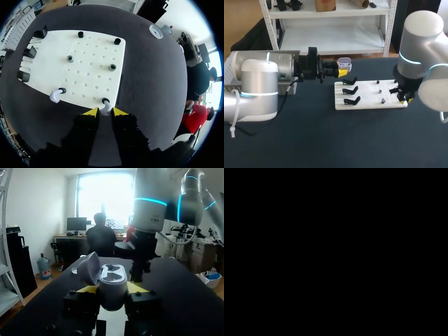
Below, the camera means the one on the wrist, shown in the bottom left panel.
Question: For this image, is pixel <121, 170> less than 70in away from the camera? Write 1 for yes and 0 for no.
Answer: 0

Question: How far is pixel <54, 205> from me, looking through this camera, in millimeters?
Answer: 2231mm

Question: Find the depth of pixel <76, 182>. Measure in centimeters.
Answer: 254.9cm

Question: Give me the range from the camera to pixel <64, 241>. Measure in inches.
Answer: 101.3in

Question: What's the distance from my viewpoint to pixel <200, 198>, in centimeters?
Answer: 18.4cm

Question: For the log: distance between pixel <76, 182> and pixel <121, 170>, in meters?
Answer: 1.353m

